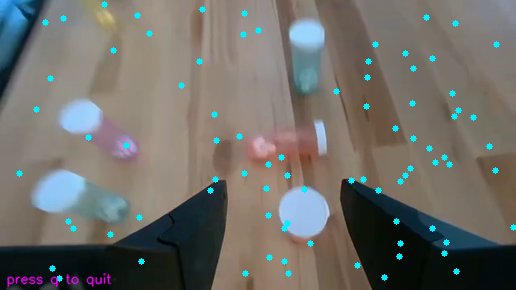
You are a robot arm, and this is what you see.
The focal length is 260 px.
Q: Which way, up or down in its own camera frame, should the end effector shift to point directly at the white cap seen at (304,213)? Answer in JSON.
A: {"result": "down"}
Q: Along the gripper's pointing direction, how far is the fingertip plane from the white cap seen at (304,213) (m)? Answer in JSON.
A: {"result_m": 0.022}
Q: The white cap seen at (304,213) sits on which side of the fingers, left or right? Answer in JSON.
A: {"result": "right"}
